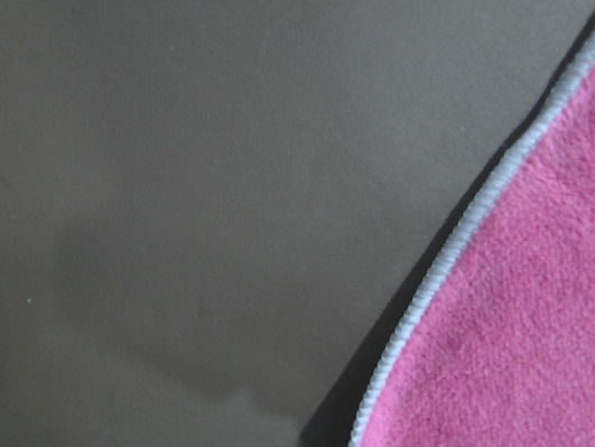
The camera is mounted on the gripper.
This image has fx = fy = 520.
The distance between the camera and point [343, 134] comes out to 6.3 in.
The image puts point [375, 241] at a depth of 6.5 in.
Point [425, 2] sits 6.1 in from the camera.
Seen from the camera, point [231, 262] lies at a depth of 6.5 in.
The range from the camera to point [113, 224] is 6.4 in.
